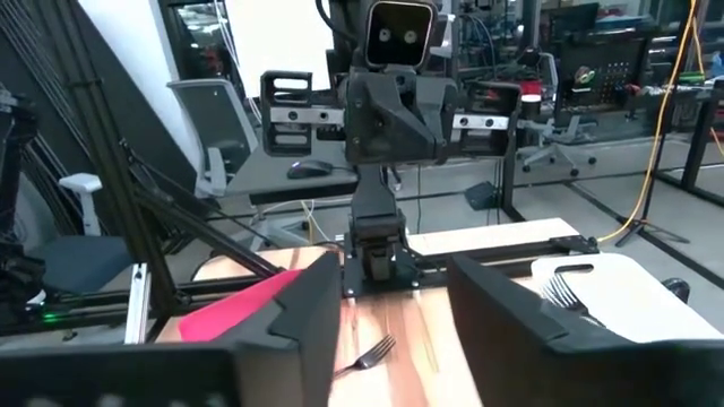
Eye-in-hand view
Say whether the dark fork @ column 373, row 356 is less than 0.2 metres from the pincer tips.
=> Nope
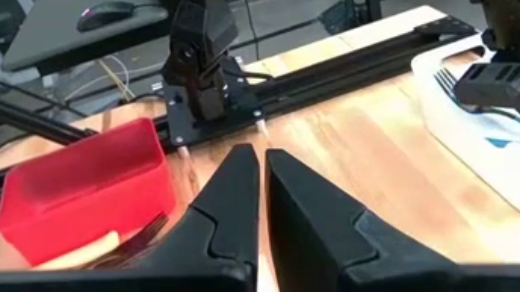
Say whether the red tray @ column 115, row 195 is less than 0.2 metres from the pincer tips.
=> Nope
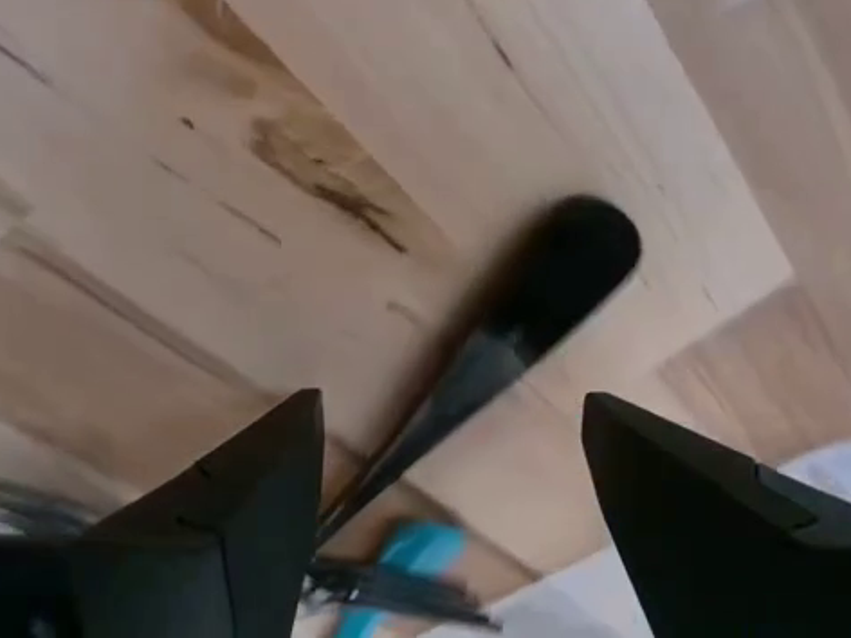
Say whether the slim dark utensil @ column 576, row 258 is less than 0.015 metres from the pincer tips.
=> Nope
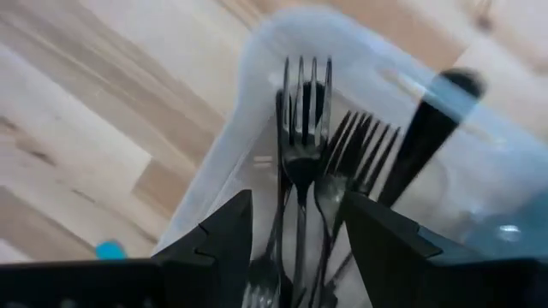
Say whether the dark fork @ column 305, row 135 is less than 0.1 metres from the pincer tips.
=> Yep
